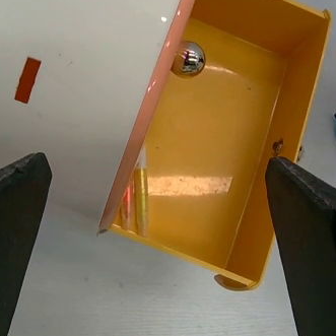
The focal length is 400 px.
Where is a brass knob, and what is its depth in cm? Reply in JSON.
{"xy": [189, 58], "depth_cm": 24.0}
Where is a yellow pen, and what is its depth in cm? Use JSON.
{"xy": [138, 197], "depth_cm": 32.1}
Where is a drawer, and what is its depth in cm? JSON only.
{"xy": [305, 116], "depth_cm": 30.2}
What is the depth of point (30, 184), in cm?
13.2
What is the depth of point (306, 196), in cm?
10.4
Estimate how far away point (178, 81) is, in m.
0.359
